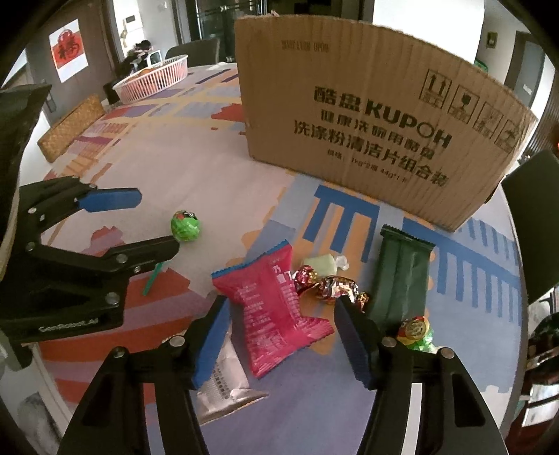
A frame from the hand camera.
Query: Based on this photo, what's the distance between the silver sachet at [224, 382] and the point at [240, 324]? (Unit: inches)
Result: Roughly 1.8 in.
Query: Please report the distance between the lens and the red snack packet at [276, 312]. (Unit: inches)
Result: Roughly 4.3 in.
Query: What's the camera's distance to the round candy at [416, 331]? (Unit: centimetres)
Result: Roughly 10.1 cm.
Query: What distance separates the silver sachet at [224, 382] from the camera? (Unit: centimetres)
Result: Roughly 9.4 cm.
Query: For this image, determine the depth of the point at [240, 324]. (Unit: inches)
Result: Roughly 5.3 in.
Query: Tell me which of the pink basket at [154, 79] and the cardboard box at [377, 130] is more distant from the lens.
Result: The pink basket.
